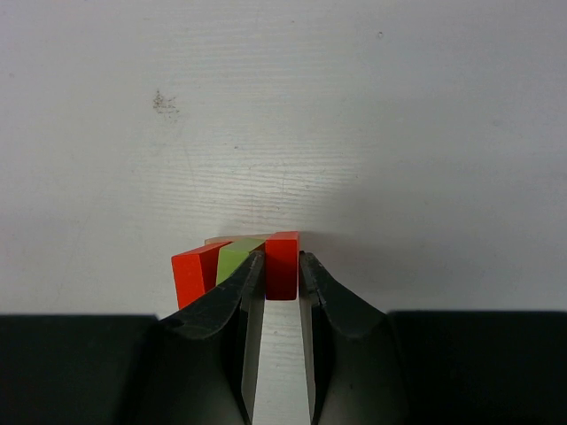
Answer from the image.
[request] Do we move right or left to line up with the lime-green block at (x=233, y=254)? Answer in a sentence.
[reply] Aligning the TCP with the lime-green block at (x=233, y=254) requires a shift to the left.
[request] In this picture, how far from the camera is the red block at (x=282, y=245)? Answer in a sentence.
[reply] From the viewpoint of this photo, the red block at (x=282, y=245) is 5.5 in away.
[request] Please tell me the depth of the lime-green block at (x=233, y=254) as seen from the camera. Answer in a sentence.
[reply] The lime-green block at (x=233, y=254) has a depth from the camera of 5.7 in.
